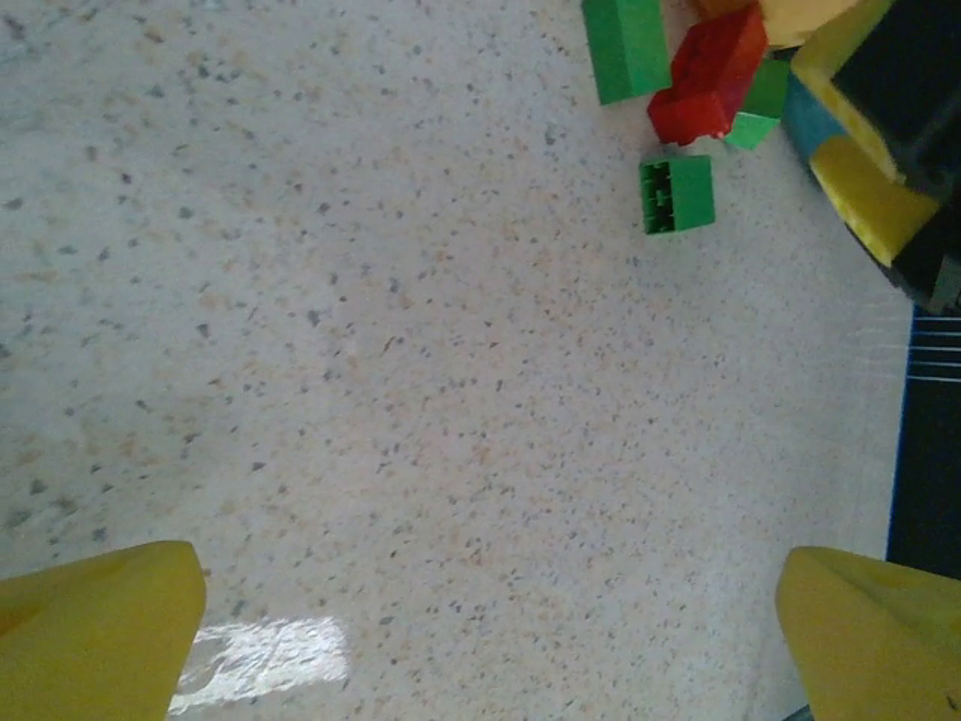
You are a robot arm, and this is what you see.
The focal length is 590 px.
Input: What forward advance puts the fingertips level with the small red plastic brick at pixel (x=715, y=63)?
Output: Close to 0.21 metres.
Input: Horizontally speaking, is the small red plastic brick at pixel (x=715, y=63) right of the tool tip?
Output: yes
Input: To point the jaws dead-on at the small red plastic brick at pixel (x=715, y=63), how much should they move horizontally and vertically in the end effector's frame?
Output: Move the gripper 0.10 metres right and 0.07 metres up.
